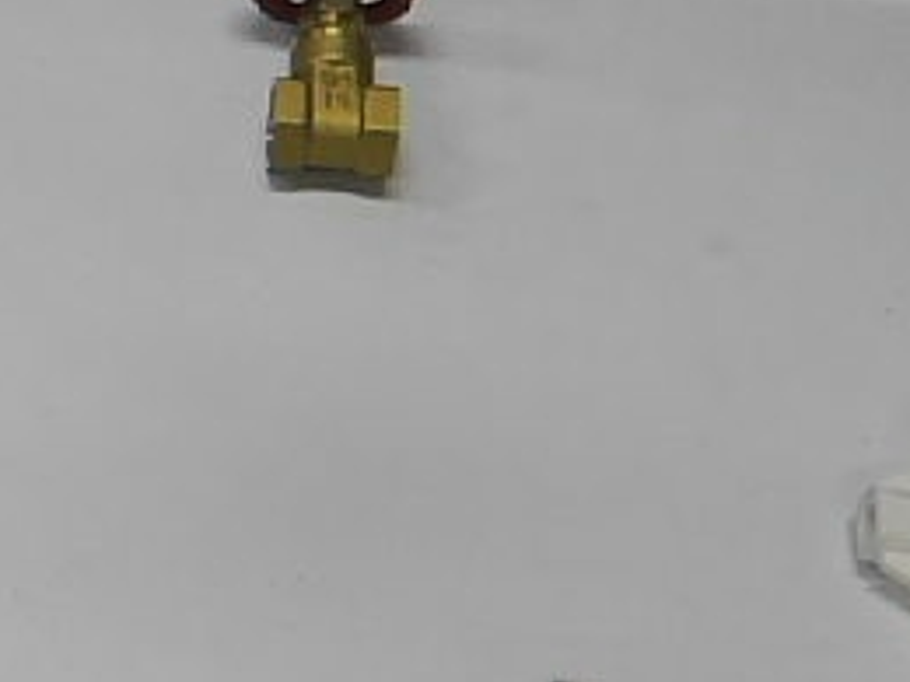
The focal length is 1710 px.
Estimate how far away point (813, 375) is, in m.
0.44
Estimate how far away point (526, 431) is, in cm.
41.8
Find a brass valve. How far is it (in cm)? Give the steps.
Position in the image: (334, 120)
Edges: (285, 76), (394, 85)
Size in pixels = sqrt((394 - 285)**2 + (85 - 76)**2) = 109 px
Real size ~ 2.9 cm
Distance = focal length * real size / size in pixels = 1710 * 2.9 / 109 = 45.5 cm
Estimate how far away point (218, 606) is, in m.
0.38
